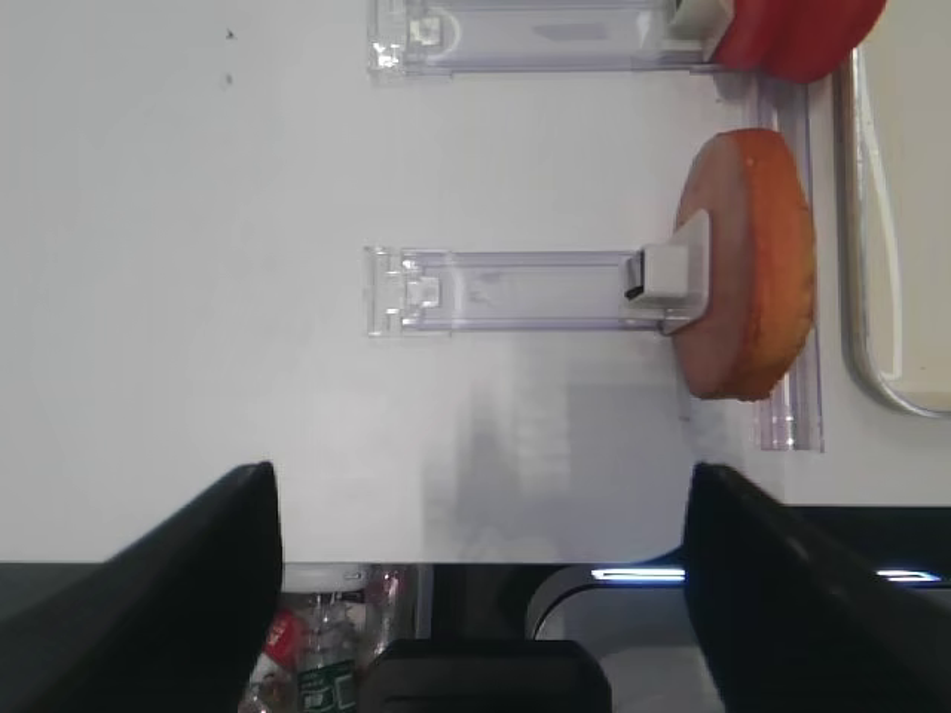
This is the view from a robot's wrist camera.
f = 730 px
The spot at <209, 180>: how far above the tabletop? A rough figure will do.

0.00 m

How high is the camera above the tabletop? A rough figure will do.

0.31 m

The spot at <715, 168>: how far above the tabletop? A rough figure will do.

0.07 m

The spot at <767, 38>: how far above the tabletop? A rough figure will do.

0.05 m

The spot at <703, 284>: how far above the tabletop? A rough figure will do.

0.06 m

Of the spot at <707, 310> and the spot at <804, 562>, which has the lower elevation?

the spot at <707, 310>

